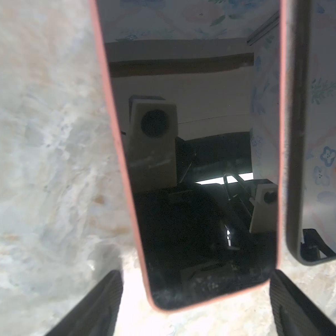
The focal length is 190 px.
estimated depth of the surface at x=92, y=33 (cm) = 8.0
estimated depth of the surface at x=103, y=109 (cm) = 8.6
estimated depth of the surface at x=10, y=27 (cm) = 7.9
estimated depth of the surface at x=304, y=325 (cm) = 5.7
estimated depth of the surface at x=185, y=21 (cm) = 8.0
